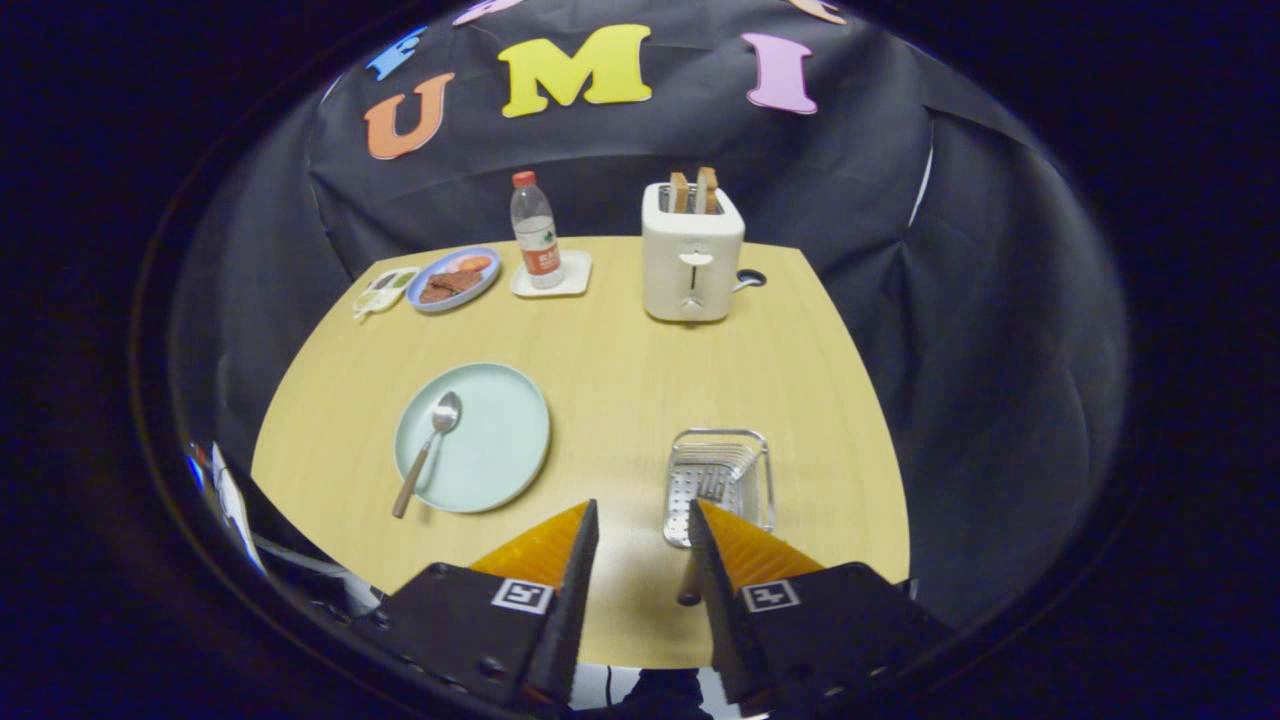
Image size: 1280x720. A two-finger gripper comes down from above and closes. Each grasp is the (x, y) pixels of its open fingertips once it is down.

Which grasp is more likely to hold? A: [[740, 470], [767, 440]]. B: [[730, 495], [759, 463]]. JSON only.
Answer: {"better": "A", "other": "finger_hits_object"}

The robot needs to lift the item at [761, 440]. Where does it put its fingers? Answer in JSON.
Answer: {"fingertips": [[727, 466], [761, 429]]}

